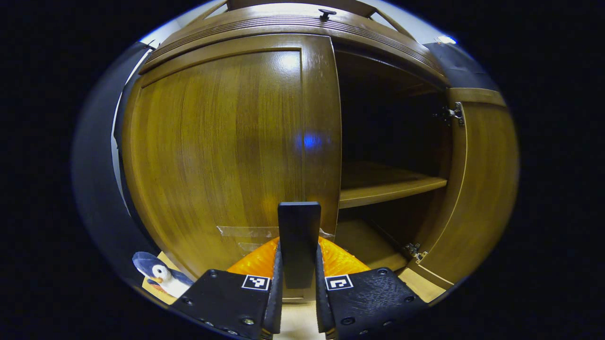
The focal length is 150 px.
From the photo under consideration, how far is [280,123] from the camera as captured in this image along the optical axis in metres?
0.115

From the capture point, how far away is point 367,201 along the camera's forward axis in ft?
0.498

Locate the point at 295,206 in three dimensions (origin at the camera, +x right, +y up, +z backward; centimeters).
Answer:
(-0.4, -2.7, -10.1)

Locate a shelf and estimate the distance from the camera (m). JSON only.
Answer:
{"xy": [392, 186], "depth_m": 0.179}

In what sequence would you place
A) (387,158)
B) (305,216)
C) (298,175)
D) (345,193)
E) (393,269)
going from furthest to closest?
1. (387,158)
2. (393,269)
3. (345,193)
4. (298,175)
5. (305,216)

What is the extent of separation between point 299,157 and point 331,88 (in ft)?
0.247

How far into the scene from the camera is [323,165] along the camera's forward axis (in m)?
0.128

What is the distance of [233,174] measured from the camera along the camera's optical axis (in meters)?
0.120

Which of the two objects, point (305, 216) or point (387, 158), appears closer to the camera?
point (305, 216)

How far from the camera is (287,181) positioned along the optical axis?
0.128 m

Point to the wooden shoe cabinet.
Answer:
(293, 25)

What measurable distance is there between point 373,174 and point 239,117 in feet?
0.778

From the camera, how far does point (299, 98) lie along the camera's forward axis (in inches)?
4.36

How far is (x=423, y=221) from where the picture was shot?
25.1 centimetres

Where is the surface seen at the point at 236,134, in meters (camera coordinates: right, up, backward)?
(-0.053, 0.034, -0.111)

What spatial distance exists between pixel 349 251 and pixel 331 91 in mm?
443

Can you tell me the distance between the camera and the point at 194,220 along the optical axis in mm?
123

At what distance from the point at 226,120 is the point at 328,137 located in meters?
0.087

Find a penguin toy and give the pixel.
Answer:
[160, 276]

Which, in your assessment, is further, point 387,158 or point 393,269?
point 387,158
